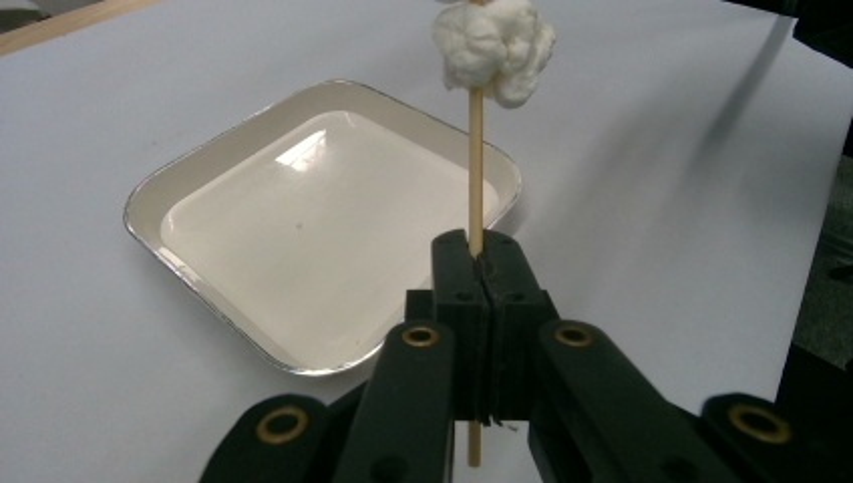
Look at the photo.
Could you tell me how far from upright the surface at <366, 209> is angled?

89°

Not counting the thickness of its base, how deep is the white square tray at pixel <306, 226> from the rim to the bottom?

0.6 inches

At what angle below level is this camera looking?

51°

